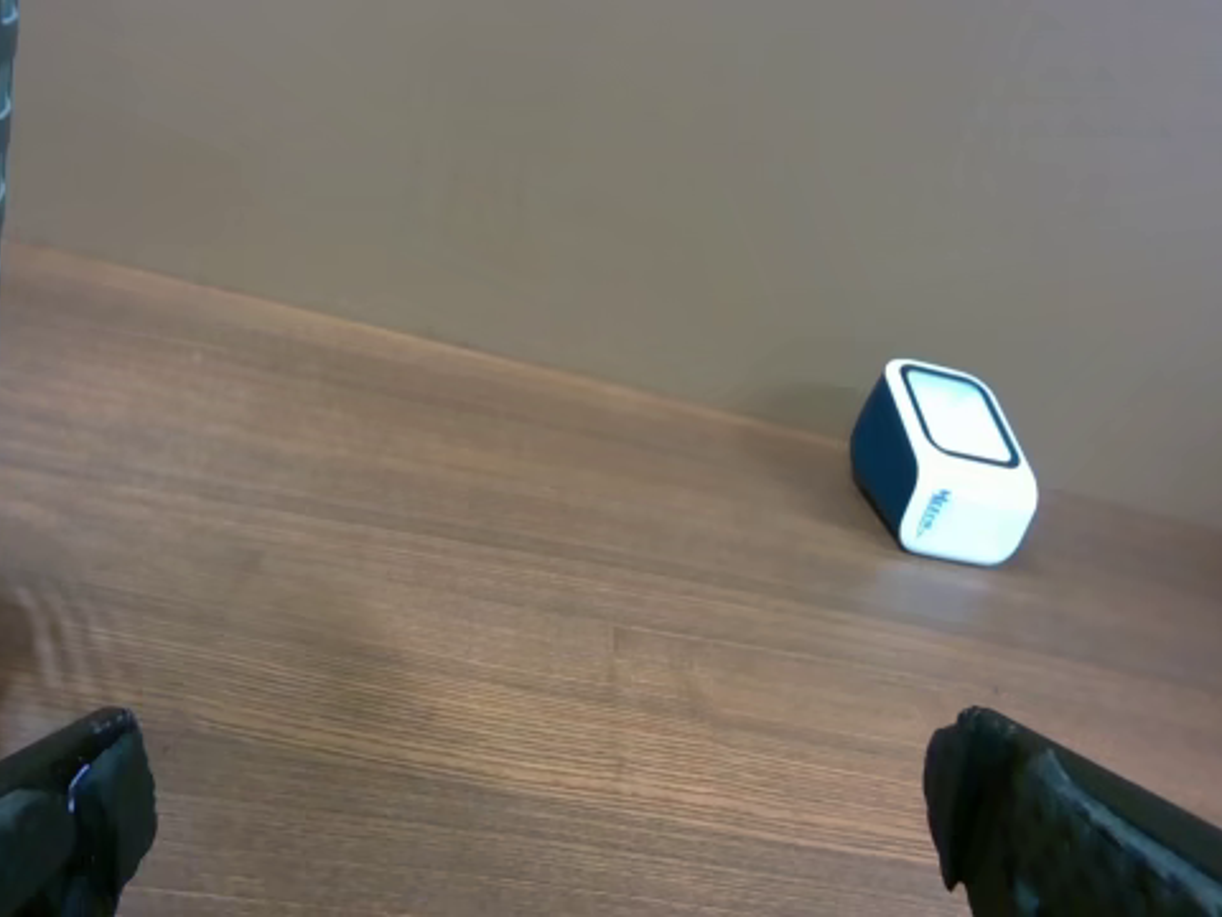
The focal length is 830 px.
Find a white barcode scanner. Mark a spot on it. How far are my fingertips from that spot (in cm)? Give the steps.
Where the fingertips would meet: pixel (544, 752), depth ≈ 9.5 cm
White barcode scanner: pixel (938, 457), depth ≈ 51.5 cm
Ahead = object depth − fingertip depth = 51.5 − 9.5 = 42.0 cm
Right of the fingertips ≈ 24.1 cm
Down from the fingertips ≈ -3.6 cm
Total distance = √(ahead² + right² + down²) = √(42.0² + 24.1² + (-3.6)²) = 48.6 cm
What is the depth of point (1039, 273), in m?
0.597
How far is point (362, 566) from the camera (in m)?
0.378
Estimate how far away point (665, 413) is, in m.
0.612
